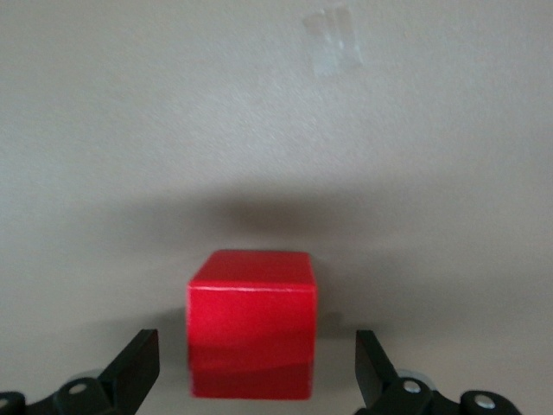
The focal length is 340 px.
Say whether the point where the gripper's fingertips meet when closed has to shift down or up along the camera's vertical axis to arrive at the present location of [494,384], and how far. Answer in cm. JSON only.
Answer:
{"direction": "down", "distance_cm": 3.3}

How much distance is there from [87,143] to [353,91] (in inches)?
5.25

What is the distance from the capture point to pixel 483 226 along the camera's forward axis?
0.559 ft

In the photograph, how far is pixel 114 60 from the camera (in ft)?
0.524

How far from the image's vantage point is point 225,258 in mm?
154

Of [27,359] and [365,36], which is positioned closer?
[365,36]

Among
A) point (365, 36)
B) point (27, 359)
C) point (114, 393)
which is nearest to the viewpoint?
point (114, 393)

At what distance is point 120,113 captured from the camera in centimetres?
16.3

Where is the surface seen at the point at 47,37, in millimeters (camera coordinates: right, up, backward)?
(-110, 83, -158)

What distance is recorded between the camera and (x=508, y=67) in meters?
0.160

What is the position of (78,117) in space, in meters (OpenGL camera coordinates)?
(-0.099, 0.046, -0.163)

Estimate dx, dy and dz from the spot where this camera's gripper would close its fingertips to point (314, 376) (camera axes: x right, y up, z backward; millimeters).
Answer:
(30, -28, -17)

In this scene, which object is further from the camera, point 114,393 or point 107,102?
point 107,102

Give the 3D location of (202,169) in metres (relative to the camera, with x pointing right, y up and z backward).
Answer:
(-0.038, 0.021, -0.167)

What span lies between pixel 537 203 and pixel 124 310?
0.221m

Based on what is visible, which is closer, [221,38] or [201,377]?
[201,377]

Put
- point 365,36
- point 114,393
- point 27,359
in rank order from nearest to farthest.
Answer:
point 114,393, point 365,36, point 27,359

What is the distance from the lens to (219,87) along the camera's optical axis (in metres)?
0.161

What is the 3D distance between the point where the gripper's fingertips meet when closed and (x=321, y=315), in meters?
0.036

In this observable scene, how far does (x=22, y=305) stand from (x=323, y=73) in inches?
7.74

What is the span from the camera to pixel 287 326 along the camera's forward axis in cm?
12.5

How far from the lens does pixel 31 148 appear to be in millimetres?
165

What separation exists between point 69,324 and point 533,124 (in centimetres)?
25.9

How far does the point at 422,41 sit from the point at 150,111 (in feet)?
0.444

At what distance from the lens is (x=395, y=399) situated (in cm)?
9.8

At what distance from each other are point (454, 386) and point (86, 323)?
20.2cm

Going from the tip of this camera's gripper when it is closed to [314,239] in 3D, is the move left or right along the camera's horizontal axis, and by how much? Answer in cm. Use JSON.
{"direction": "right", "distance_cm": 2.8}
